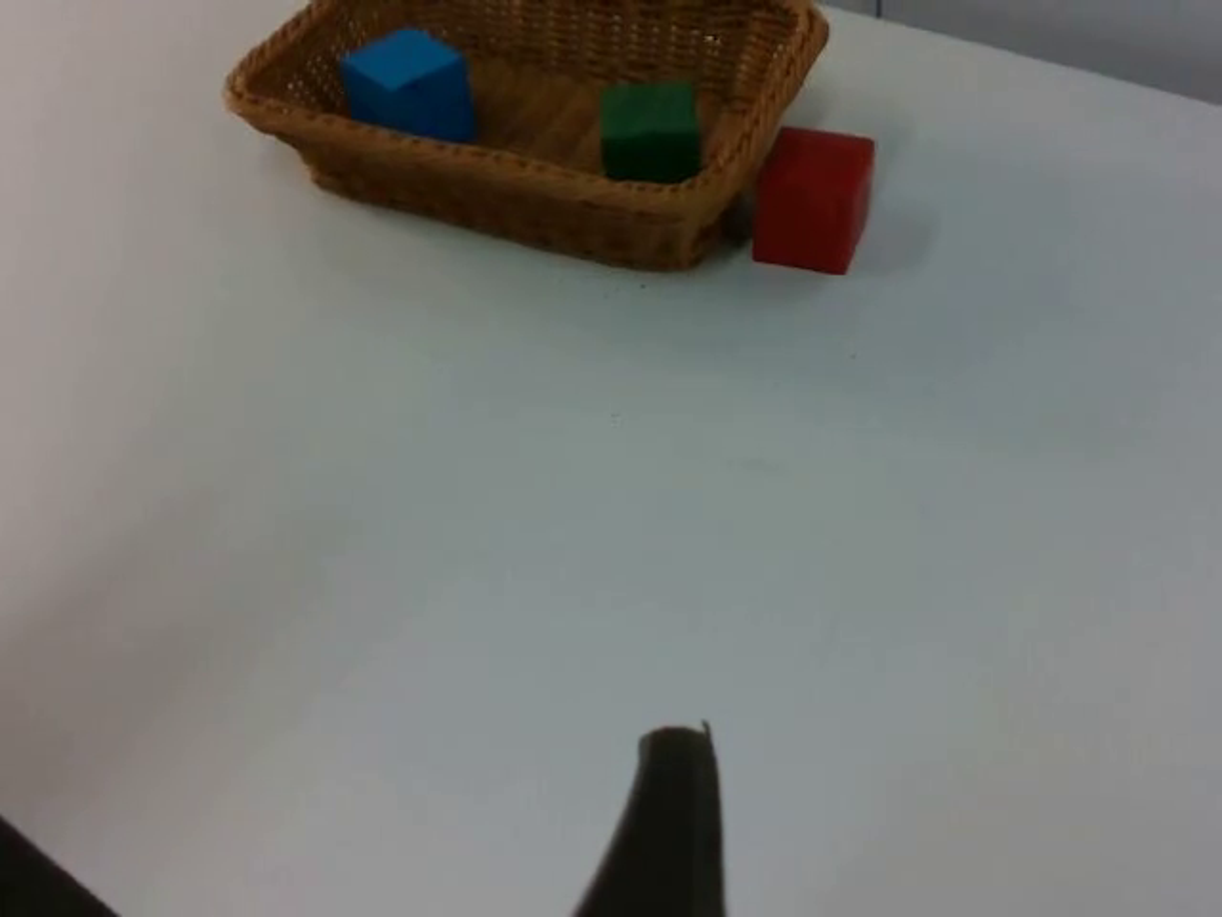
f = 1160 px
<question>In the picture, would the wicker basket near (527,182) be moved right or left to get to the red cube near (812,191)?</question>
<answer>right</answer>
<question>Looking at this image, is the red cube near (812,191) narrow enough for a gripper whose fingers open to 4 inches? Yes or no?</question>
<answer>yes</answer>
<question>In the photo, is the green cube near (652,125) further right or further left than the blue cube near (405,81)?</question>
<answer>right</answer>
